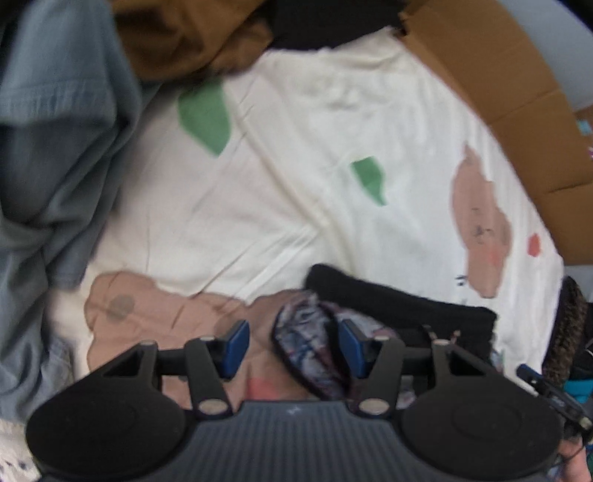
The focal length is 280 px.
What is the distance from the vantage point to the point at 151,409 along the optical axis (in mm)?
51

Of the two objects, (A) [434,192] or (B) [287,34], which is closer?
(B) [287,34]

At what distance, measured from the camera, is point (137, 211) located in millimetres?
185

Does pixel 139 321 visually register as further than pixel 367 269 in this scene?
No

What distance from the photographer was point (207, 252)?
0.20 meters

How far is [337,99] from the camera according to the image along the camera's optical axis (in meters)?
0.26

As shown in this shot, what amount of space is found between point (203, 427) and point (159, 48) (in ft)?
0.76

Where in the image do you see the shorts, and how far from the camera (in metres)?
[400,307], 0.251 metres

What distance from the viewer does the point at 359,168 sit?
0.26 m

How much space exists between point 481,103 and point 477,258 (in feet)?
1.29

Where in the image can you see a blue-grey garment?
(48, 148)

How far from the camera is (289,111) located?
0.23m

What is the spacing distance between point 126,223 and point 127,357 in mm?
141

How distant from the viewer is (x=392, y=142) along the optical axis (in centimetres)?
28.1

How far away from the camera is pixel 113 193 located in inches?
6.74

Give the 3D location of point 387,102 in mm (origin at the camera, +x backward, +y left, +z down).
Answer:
(-284, -118, -193)

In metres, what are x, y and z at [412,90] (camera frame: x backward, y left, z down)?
(-0.304, -0.169, -0.236)

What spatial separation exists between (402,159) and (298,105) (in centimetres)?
13.6

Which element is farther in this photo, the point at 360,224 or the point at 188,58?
the point at 360,224
